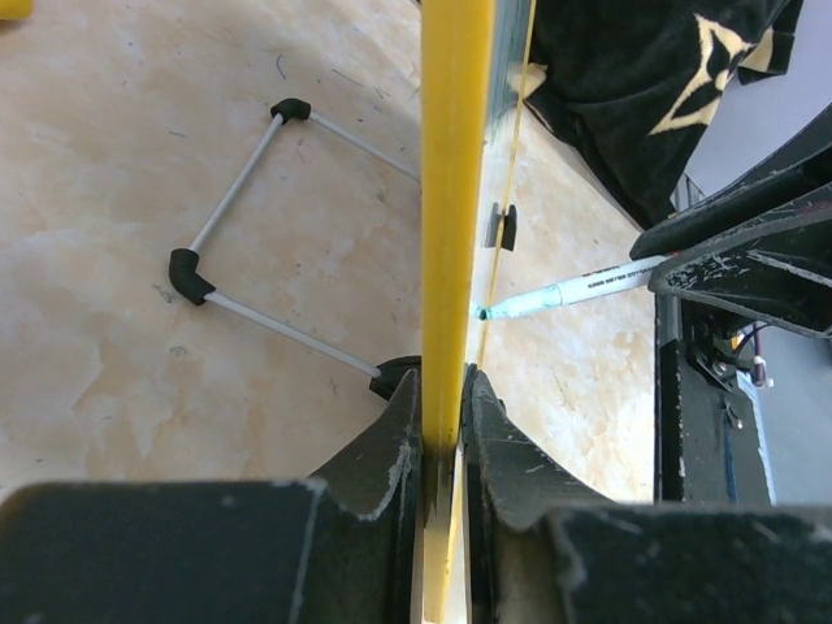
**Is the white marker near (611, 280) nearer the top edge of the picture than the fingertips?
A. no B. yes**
B.

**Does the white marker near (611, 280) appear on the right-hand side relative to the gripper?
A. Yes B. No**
A.

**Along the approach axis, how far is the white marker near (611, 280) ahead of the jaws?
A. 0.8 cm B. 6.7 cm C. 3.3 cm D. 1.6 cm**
B.

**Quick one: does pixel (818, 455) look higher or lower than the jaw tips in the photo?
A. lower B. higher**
A.

